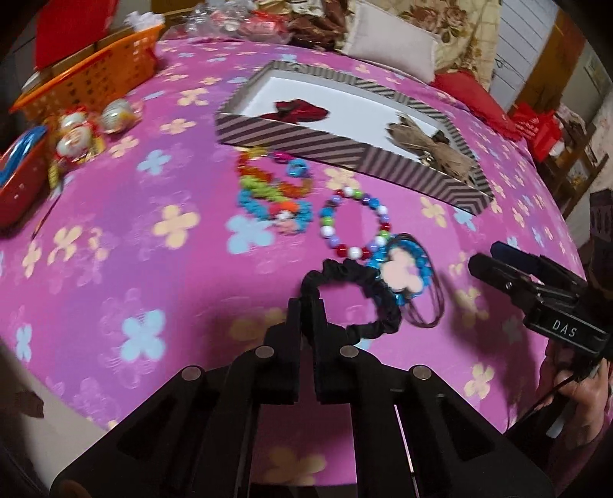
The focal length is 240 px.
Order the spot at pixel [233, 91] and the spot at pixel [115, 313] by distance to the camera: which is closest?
Out of the spot at pixel [233, 91] and the spot at pixel [115, 313], closest to the camera is the spot at pixel [115, 313].
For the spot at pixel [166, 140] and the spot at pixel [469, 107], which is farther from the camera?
Comparing the spot at pixel [166, 140] with the spot at pixel [469, 107], the object at greater depth is the spot at pixel [469, 107].
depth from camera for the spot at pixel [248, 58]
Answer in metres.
From where the picture was taken, the spot at pixel [248, 58] is about 0.399 m away.
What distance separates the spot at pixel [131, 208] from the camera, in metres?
The estimated depth of the spot at pixel [131, 208] from the camera is 0.166 m.
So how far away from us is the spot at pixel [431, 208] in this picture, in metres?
In camera coordinates, the spot at pixel [431, 208] has a depth of 0.230 m.
